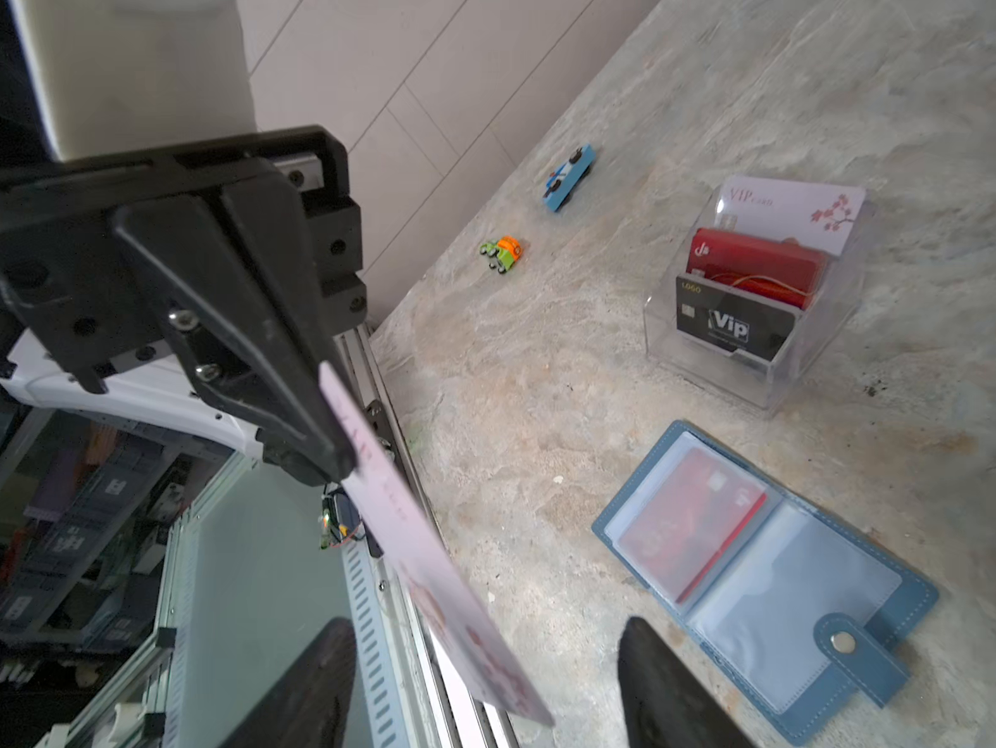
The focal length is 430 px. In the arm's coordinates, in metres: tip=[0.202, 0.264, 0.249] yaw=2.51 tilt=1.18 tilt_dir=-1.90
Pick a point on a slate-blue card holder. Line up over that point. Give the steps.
Slate-blue card holder: pixel (766, 581)
Where the gripper would land: (476, 645)
Gap right in the image ≈ 0.049 m
Gap up in the image ≈ 0.050 m
Image right, in the arm's axes = (cos(yaw), sin(yaw)) = (cos(2.51), sin(2.51)) = (-0.807, 0.590)
Image up, in the arm's axes = (-sin(yaw), cos(yaw)) = (-0.590, -0.807)
Move = gap right × image right + gap up × image up = 0.049 × (-0.807, 0.590) + 0.050 × (-0.590, -0.807) = (-0.069, -0.011) m
Goal = tip + move = (0.202, 0.264) + (-0.069, -0.011) = (0.133, 0.253) m
Distance to move = √((-0.069)² + (-0.011)²) = 0.070 m
Lined up to begin with (within 0.02 m)? 0.070 ≥ 0.02, so no
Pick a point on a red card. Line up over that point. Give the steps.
Red card: pixel (687, 522)
Where the gripper would land: (476, 645)
Gap right in the image ≈ 0.016 m
Gap up in the image ≈ 0.088 m
Image right, in the arm's axes = (cos(yaw), sin(yaw)) = (cos(2.51), sin(2.51)) = (-0.807, 0.590)
Image up, in the arm's axes = (-sin(yaw), cos(yaw)) = (-0.590, -0.807)
Move = gap right × image right + gap up × image up = 0.016 × (-0.807, 0.590) + 0.088 × (-0.590, -0.807) = (-0.065, -0.062) m
Goal = tip + move = (0.202, 0.264) + (-0.065, -0.062) = (0.137, 0.202) m
Distance to move = √((-0.065)² + (-0.062)²) = 0.090 m
Lined up to begin with (within 0.02 m)? 0.090 ≥ 0.02, so no
